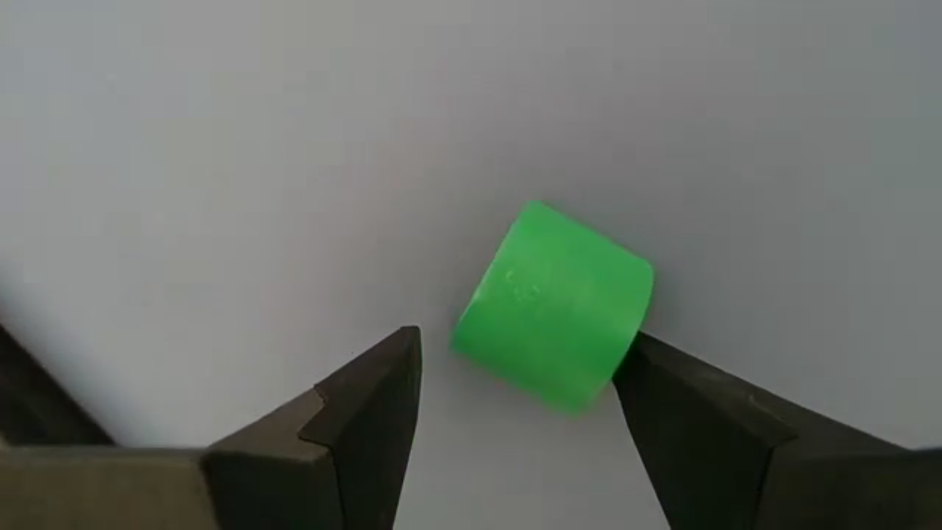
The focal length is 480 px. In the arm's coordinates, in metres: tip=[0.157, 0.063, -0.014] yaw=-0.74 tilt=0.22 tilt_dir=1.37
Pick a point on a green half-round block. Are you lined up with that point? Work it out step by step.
Green half-round block: pixel (548, 329)
Where the gripper would land: (519, 352)
Offset right in the picture ≈ 0.006 m
Offset up in the picture ≈ 0.012 m
Picture right, in the arm's axes = (cos(yaw), sin(yaw)) = (cos(-0.74), sin(-0.74)) = (0.738, -0.674)
Picture up, in the arm's axes = (-sin(yaw), cos(yaw)) = (0.674, 0.738)
Move = offset right · picture right + offset up · picture up = 0.006 · (0.738, -0.674) + 0.012 · (0.674, 0.738) = (0.013, 0.005) m
New position = tip + move = (0.157, 0.063) + (0.013, 0.005) = (0.170, 0.068) m
Distance to move = √(0.013² + 0.005²) = 0.014 m
Lined up (within 0.02 m)? 0.014 < 0.02, so yes
